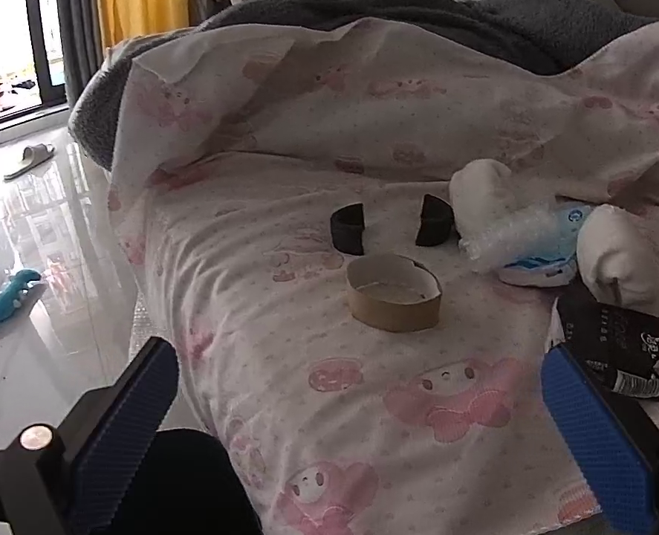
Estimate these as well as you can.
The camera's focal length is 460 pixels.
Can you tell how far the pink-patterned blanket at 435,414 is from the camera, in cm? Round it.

The range from the camera to the pink-patterned blanket at 435,414 is 21cm.

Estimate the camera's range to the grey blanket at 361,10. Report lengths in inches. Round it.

The camera is separated from the grey blanket at 361,10 by 18in.

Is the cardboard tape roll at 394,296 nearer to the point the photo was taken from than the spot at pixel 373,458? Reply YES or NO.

NO.

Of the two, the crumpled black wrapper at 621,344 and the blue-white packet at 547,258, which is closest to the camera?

Of the crumpled black wrapper at 621,344 and the blue-white packet at 547,258, the shallower in depth is the crumpled black wrapper.

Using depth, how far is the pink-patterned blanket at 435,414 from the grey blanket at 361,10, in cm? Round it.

The distance from the pink-patterned blanket at 435,414 to the grey blanket at 361,10 is 43cm.

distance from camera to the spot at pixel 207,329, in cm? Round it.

The depth of the spot at pixel 207,329 is 31cm.

